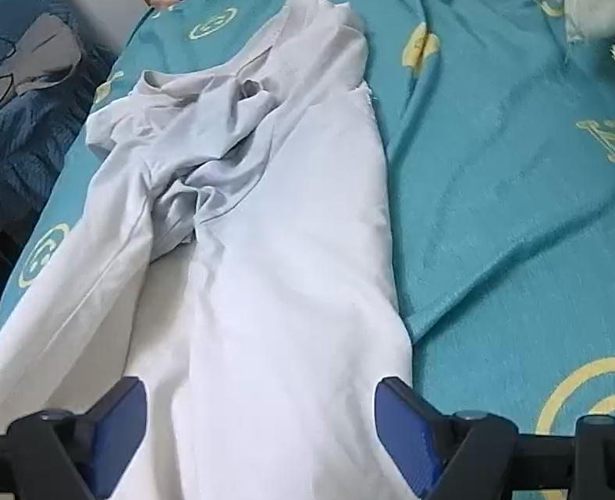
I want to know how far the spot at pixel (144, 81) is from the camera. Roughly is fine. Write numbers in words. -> sixty-two centimetres
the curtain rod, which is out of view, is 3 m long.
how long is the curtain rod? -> the curtain rod is 3 m long.
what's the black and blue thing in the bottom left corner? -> a gripper finger
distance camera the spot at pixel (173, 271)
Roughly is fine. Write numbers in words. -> thirty-eight centimetres
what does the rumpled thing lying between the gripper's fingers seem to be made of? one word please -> fabric
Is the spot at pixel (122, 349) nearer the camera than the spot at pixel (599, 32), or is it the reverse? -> the spot at pixel (599, 32)
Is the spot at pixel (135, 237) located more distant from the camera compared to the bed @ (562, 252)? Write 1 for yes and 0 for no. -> 1
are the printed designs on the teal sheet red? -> no, the designs on the teal sheet are yellow.
